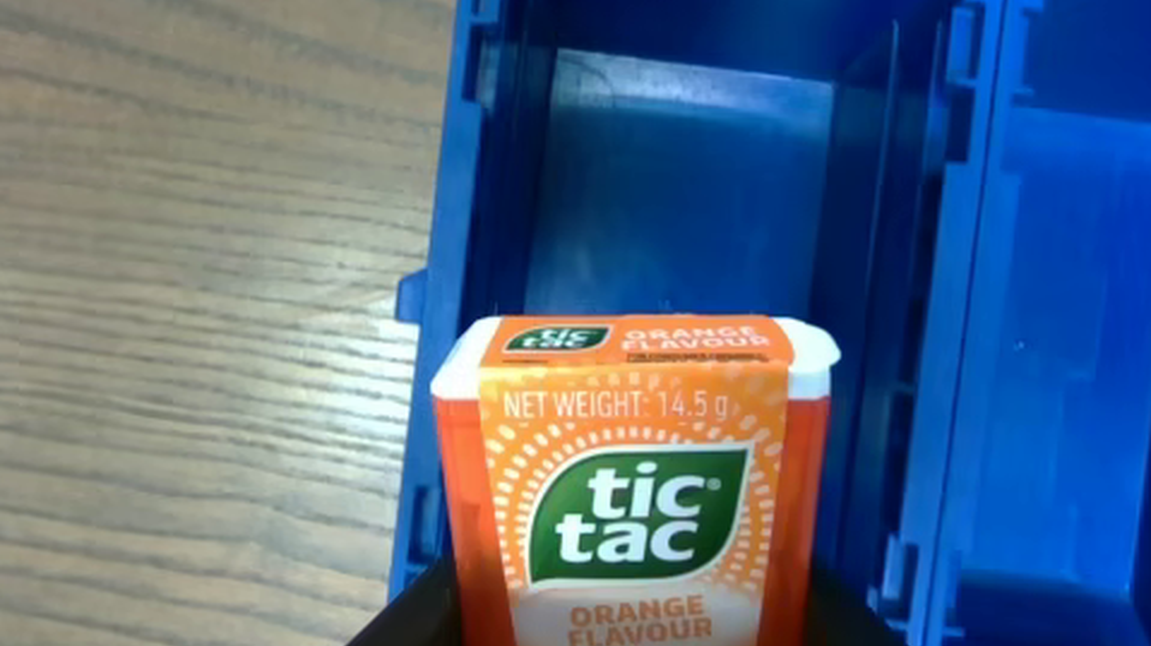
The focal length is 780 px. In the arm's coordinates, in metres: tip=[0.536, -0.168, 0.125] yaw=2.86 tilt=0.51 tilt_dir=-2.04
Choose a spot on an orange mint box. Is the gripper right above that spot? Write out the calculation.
Orange mint box: pixel (640, 512)
Going straight down, the gripper lands at: (619, 599)
Gap right in the picture ≈ 0.002 m
Gap up in the picture ≈ 0.016 m
Picture right, in the arm's axes = (cos(yaw), sin(yaw)) = (cos(2.86), sin(2.86)) = (-0.961, 0.278)
Picture up, in the arm's axes = (-sin(yaw), cos(yaw)) = (-0.278, -0.961)
Move = gap right × picture right + gap up × picture up = 0.002 × (-0.961, 0.278) + 0.016 × (-0.278, -0.961) = (-0.006, -0.015) m
New position = tip + move = (0.536, -0.168) + (-0.006, -0.015) = (0.530, -0.183) m
Length of the move = √((-0.006)² + (-0.015)²) = 0.016 m
Lined up (within 0.02 m)? 0.016 < 0.02, so yes
